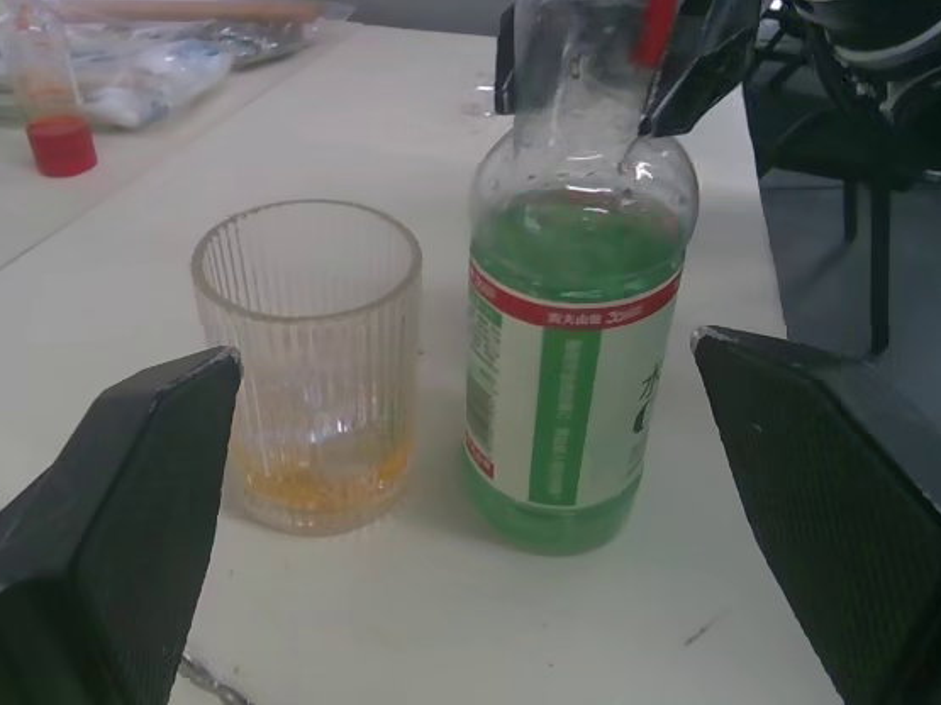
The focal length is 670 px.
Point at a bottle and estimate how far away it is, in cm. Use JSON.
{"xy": [582, 205], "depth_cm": 16.1}
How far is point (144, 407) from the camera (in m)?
0.071
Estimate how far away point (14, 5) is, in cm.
39.4
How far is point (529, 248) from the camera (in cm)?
16.5
